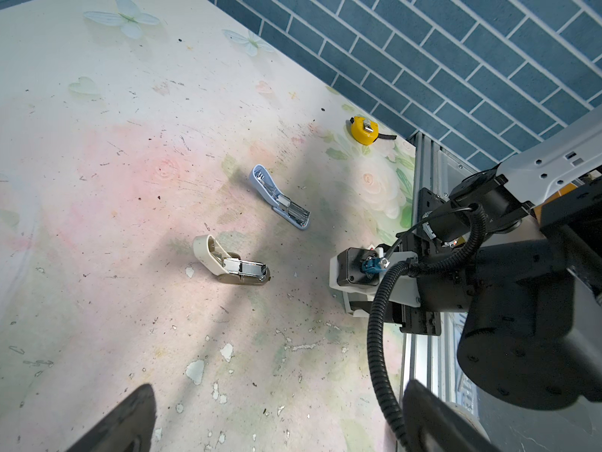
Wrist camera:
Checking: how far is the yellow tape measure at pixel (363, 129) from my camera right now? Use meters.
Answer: 0.559 m
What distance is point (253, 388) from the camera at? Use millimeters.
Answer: 253 mm
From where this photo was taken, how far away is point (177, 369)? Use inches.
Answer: 9.1 in
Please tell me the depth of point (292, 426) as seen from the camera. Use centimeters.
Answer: 25.3 cm
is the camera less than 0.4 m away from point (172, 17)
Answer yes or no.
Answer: No
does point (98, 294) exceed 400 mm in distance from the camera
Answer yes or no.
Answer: No
